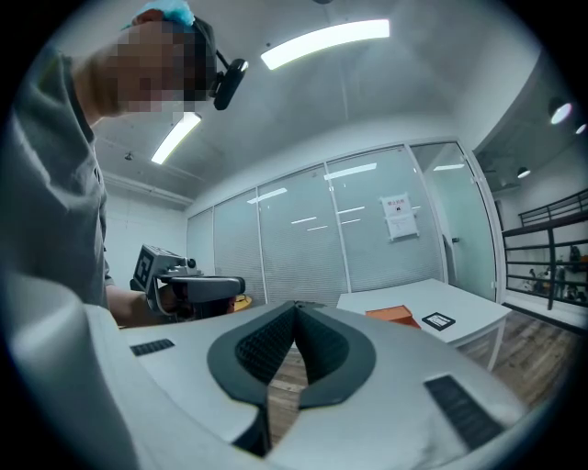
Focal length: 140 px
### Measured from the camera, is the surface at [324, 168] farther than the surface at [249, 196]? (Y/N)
N

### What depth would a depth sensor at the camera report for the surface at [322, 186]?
roughly 5.5 feet

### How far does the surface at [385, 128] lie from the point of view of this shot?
roughly 4.7 feet

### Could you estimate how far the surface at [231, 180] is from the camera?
roughly 7.7 feet

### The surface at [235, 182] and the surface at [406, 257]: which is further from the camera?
the surface at [235, 182]

